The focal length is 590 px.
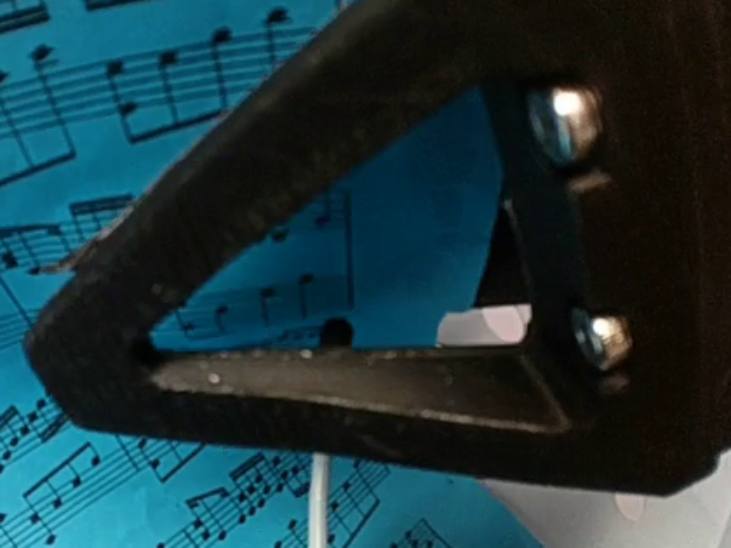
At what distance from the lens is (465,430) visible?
61 millimetres

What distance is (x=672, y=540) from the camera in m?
0.197

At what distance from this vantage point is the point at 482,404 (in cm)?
6.2

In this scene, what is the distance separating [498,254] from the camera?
105mm

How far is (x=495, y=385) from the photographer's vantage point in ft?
0.212

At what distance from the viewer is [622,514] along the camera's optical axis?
19.1 cm

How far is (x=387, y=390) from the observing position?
0.064 meters

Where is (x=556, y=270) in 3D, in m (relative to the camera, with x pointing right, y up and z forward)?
(0.018, 0.000, 0.053)

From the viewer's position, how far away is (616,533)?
18.5 cm

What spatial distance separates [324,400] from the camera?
0.062 meters
